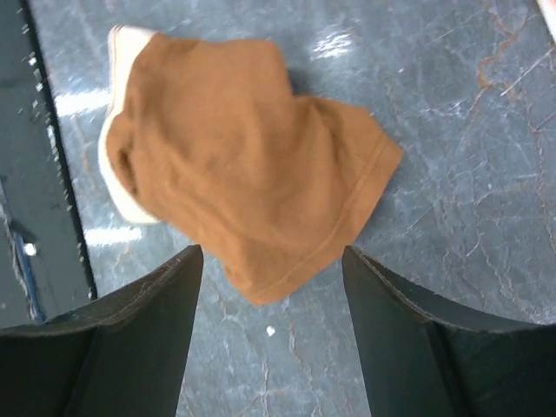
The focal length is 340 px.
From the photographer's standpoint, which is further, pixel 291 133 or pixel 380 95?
pixel 380 95

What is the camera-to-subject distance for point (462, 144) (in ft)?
0.66

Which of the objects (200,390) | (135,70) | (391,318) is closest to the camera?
(391,318)

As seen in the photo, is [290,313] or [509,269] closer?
[509,269]

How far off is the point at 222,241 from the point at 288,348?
11.7 centimetres

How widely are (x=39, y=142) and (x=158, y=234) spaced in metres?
0.12

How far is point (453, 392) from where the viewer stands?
0.204 ft

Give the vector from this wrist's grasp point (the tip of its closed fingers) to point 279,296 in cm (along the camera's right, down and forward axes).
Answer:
(0.4, 3.4, 6.2)

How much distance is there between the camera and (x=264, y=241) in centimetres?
18.7

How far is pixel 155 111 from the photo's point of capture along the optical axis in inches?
7.28

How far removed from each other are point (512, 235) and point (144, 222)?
0.830 feet

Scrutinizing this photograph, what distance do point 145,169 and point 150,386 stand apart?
12.0 cm

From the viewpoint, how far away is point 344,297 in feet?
0.78

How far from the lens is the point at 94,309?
0.08 metres

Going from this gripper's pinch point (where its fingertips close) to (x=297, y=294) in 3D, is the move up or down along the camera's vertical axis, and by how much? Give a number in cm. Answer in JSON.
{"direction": "down", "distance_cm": 4.0}

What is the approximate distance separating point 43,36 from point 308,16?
0.20m

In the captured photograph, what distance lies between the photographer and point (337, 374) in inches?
9.90

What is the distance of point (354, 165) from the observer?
0.19 metres

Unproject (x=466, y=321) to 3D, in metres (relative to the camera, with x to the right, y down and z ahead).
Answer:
(0.040, 0.023, 0.071)

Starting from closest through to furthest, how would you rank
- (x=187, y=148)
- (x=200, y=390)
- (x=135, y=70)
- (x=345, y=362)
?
(x=187, y=148) → (x=135, y=70) → (x=345, y=362) → (x=200, y=390)

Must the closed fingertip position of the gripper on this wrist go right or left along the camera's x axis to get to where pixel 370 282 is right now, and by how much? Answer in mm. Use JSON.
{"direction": "right", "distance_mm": 32}

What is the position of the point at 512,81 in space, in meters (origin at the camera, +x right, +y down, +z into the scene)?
(0.132, -0.072, 0.188)

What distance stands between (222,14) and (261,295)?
0.18 metres

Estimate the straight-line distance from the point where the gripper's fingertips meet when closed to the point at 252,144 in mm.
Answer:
60

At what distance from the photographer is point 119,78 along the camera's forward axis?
0.23 metres

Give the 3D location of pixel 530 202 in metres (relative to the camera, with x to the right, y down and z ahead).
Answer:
(0.150, -0.004, 0.199)

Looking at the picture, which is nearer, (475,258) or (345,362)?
(475,258)
